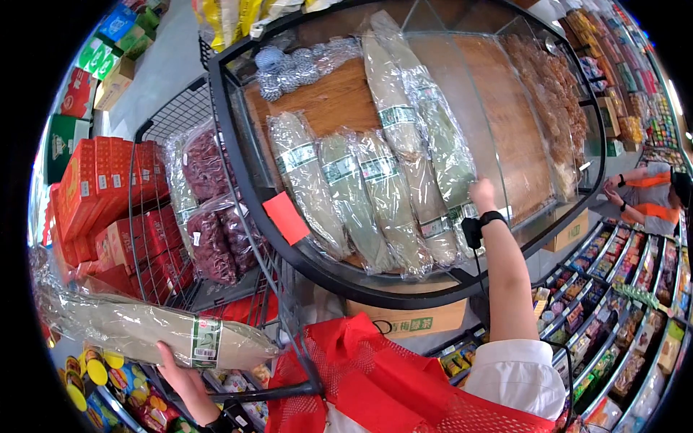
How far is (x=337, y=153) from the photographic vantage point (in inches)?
20.41

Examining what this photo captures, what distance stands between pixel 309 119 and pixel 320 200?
0.225 metres

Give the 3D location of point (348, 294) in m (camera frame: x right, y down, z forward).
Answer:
(-0.038, 0.125, 0.437)

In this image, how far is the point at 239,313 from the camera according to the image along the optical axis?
1.441 feet

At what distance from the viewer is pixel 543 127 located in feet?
2.043

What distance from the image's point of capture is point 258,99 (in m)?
0.493

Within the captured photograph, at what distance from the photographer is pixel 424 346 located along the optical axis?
4.808 ft

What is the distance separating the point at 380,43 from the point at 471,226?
0.581 m

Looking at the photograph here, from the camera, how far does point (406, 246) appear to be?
56.7 centimetres

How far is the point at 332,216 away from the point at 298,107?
32.0 centimetres

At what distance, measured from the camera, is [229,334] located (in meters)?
0.269

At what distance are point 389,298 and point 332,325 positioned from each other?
165 mm

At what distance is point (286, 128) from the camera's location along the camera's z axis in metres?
0.493

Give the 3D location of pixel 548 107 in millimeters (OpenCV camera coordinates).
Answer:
(727, -500, 551)

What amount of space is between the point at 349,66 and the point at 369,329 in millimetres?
702

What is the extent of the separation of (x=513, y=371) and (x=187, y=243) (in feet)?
3.061

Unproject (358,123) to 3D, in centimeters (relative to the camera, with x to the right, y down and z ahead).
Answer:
(-2.2, -28.4, 53.3)

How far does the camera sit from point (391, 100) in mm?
514
